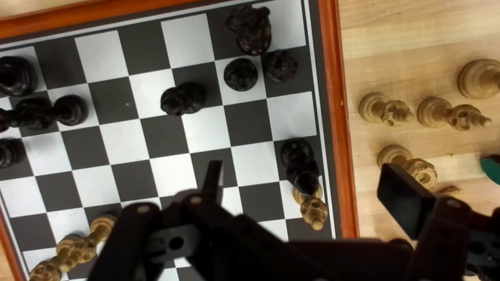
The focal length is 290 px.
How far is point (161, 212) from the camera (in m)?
0.111
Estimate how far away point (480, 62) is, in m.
0.250
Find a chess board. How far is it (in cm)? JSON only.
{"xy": [111, 162], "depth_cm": 27.7}
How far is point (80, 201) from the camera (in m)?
0.288
